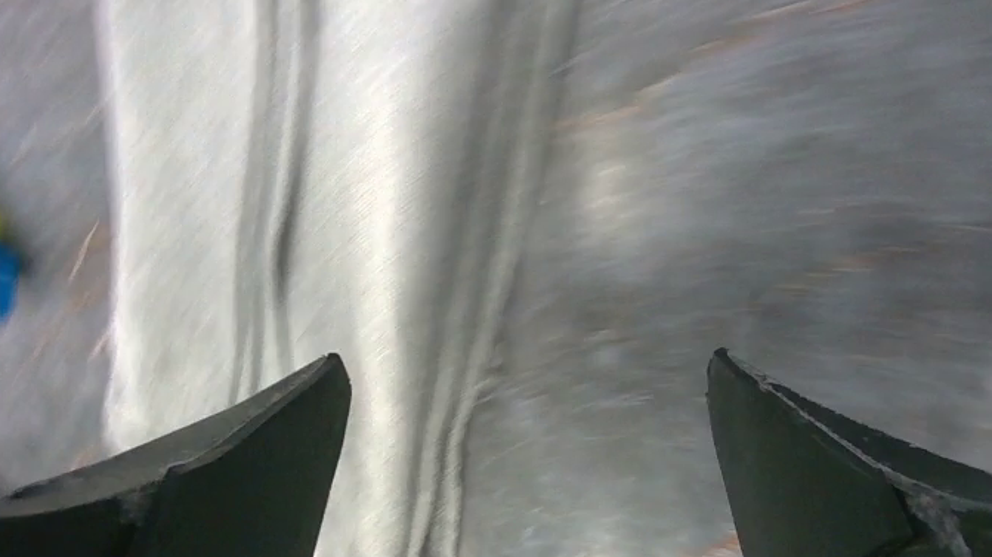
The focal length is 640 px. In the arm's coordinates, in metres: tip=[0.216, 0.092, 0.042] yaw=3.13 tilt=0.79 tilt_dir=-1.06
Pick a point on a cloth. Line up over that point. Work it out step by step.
Cloth: pixel (330, 73)
Going straight down, the gripper lands at: (584, 331)
Offset right in the picture ≈ -0.087 m
Offset up in the picture ≈ 0.074 m
Picture right, in the arm's axes = (cos(yaw), sin(yaw)) = (cos(3.13), sin(3.13)) = (-1.000, 0.012)
Picture up, in the arm's axes = (-sin(yaw), cos(yaw)) = (-0.012, -1.000)
Move = offset right × picture right + offset up × picture up = -0.087 × (-1.000, 0.012) + 0.074 × (-0.012, -1.000) = (0.086, -0.075) m
Goal = tip + move = (0.216, 0.092) + (0.086, -0.075) = (0.302, 0.017) m
Length of the move = √(0.086² + (-0.075)²) = 0.114 m
Already lined up (within 0.02 m)? 0.114 ≥ 0.02, so no
